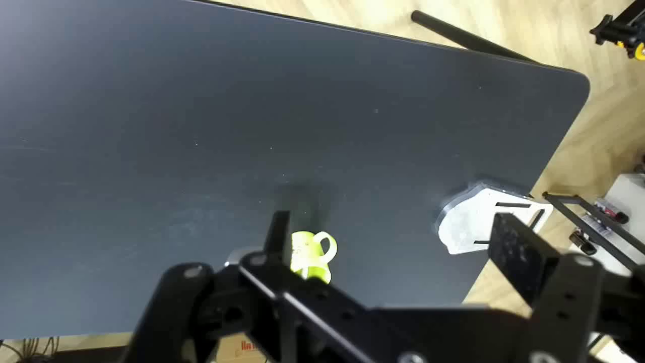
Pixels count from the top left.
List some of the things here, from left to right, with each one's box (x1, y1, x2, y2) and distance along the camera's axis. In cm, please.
black metal tube: [543, 192, 636, 271], 195.9 cm
black metal tube: [579, 198, 645, 255], 196.5 cm

